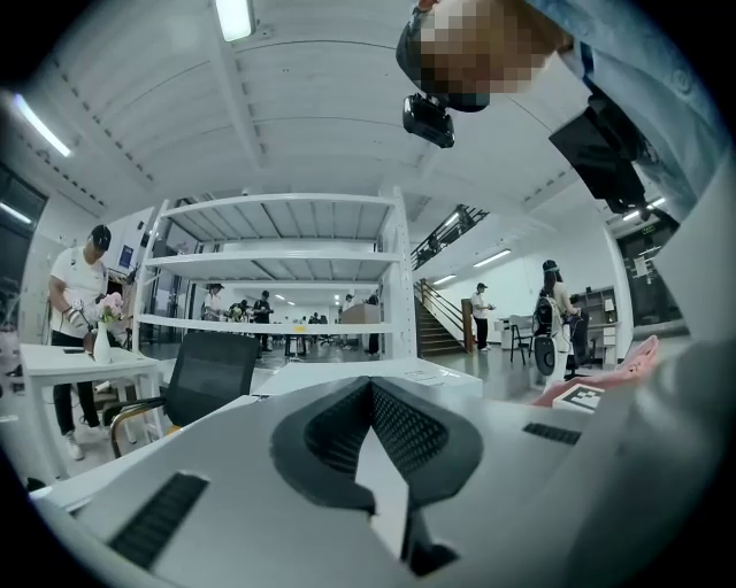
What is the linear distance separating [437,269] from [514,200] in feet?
9.90

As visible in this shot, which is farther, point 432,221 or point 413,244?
point 413,244

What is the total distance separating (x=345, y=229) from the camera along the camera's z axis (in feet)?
4.74

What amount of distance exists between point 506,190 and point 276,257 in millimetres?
3092

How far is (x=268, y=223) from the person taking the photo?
125.5cm

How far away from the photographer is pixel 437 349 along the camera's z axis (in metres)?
3.42

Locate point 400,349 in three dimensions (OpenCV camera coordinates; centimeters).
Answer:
(21.6, 37.0, 110.5)

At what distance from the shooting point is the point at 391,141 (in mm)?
1486

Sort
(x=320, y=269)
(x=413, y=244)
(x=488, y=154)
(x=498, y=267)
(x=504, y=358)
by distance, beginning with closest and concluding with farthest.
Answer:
(x=320, y=269), (x=488, y=154), (x=504, y=358), (x=498, y=267), (x=413, y=244)

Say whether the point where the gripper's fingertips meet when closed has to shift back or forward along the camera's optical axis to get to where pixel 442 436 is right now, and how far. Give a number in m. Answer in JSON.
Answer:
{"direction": "back", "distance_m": 0.061}

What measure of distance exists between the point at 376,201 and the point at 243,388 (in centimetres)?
124.9

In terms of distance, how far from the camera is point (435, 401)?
6.8 centimetres

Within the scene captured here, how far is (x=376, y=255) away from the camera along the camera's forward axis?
1.00m

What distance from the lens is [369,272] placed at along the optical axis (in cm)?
133.8

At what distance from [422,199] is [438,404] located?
451.6 centimetres

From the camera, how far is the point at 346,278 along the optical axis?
150.3 cm

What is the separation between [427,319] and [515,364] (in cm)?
221.0

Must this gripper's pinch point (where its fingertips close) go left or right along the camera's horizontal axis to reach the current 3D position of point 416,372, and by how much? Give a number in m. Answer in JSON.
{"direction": "right", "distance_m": 0.109}

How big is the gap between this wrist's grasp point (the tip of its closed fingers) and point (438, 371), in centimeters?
34.8

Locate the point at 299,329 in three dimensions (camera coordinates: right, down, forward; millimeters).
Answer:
(-358, 183, 860)

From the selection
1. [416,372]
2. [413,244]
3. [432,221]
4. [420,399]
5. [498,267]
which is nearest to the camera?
[420,399]

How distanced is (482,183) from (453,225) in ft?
8.55

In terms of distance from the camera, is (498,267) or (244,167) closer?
(244,167)

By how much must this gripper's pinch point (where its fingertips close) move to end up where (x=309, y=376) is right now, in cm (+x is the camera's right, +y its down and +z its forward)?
(-14.8, 14.5, 27.3)

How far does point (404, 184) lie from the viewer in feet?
5.87

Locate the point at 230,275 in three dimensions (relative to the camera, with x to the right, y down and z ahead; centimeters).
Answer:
(-115.6, -16.0, 122.9)
